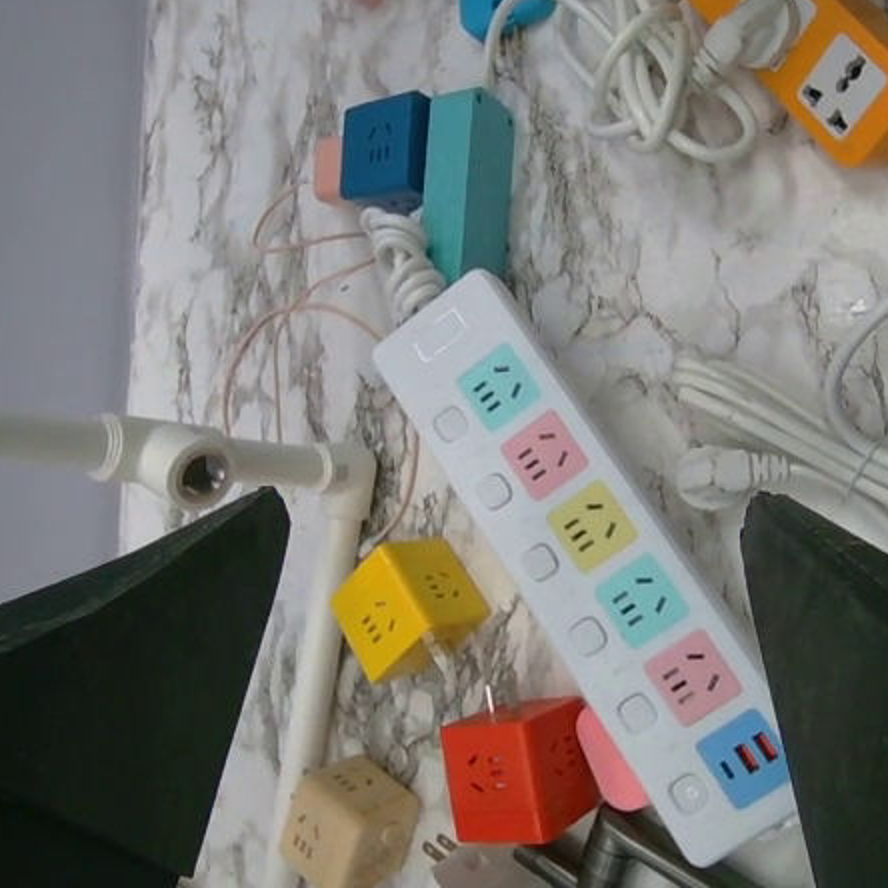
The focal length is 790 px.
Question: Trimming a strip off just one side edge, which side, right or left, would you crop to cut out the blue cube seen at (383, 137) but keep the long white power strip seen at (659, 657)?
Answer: left

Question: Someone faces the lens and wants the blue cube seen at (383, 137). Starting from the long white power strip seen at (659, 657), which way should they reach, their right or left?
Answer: right

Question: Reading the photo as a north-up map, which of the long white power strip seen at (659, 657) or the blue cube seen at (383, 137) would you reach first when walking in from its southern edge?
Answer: the long white power strip

